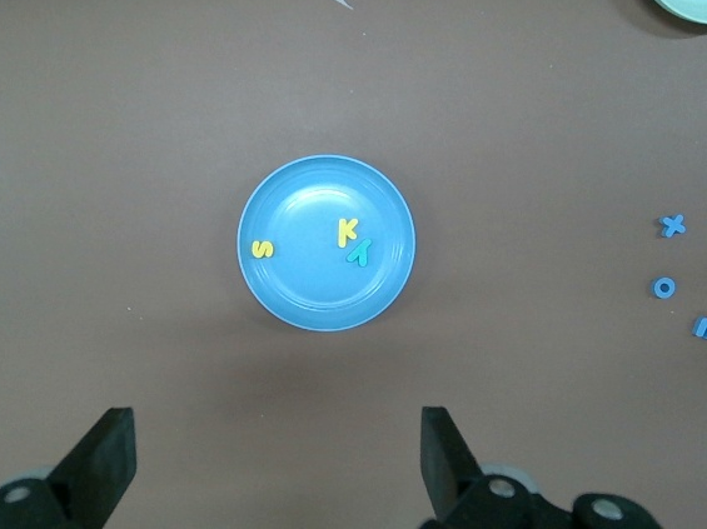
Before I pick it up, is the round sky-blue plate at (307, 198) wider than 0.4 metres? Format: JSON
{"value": false}

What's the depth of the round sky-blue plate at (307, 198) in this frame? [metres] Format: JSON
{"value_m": 0.552}

